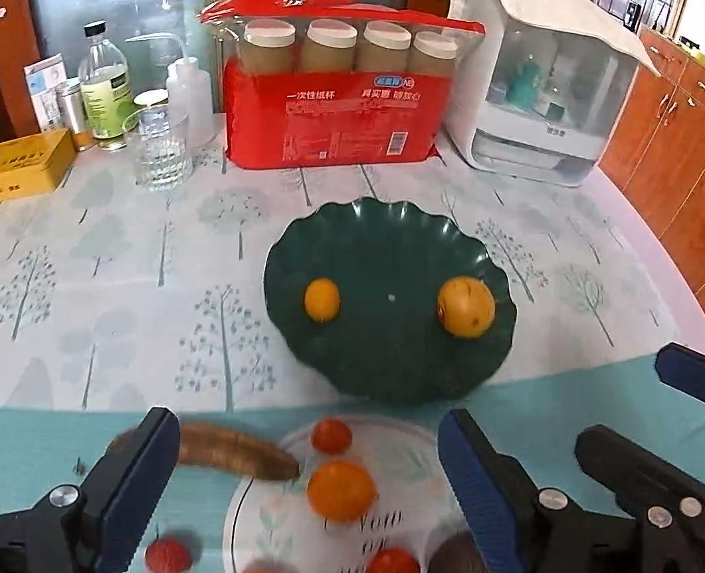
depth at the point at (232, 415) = 30.0 centimetres
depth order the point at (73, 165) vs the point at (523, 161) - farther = the point at (523, 161)
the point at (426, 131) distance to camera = 51.8 centimetres
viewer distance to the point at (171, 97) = 46.7 centimetres
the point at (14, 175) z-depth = 40.0 centimetres
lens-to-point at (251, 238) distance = 42.5 centimetres
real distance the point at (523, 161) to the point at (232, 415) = 54.6 centimetres
